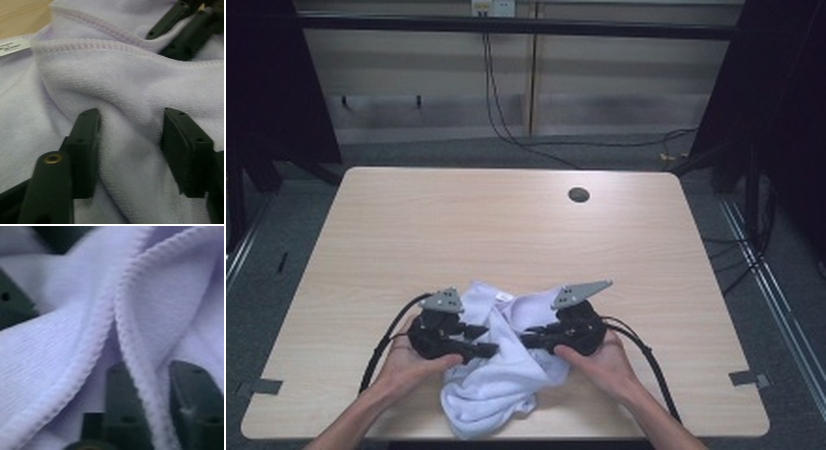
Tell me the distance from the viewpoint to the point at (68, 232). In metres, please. 0.153 meters
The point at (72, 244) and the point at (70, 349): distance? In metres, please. 0.066 meters
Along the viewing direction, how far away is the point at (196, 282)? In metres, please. 0.125 meters
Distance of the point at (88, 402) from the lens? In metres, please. 0.097 meters
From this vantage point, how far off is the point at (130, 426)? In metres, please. 0.072 meters
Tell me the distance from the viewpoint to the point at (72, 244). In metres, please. 0.154 meters
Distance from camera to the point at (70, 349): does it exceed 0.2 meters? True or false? false
